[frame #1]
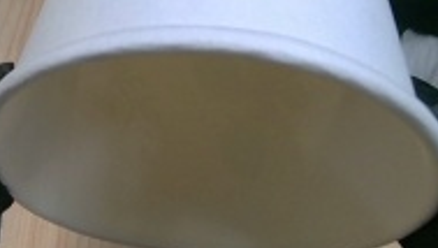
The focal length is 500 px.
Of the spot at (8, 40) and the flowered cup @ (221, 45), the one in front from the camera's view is the flowered cup @ (221, 45).
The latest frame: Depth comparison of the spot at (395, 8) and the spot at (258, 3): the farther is the spot at (395, 8).
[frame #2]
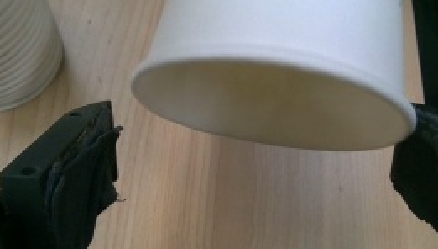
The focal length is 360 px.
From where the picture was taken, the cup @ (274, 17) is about 2.4 inches away.
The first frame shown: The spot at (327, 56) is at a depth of 2.2 inches.
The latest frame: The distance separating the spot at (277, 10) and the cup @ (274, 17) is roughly 0.1 inches.
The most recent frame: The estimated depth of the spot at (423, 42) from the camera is 11.0 inches.
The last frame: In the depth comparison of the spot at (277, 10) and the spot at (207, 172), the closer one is the spot at (277, 10).
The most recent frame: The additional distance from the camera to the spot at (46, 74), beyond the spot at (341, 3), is 4.9 inches.
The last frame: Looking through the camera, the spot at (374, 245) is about 8.1 inches away.
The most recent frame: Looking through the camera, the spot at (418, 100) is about 9.6 inches away.
